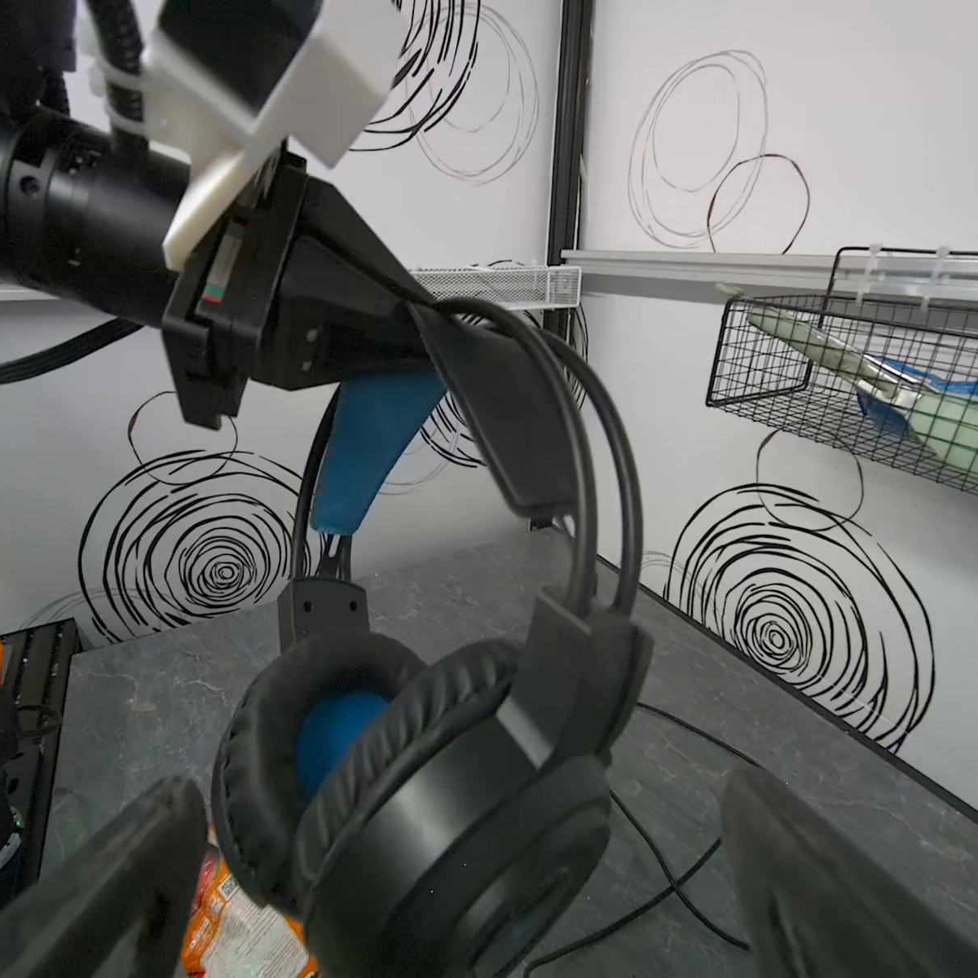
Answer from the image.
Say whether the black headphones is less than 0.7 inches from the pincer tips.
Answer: No
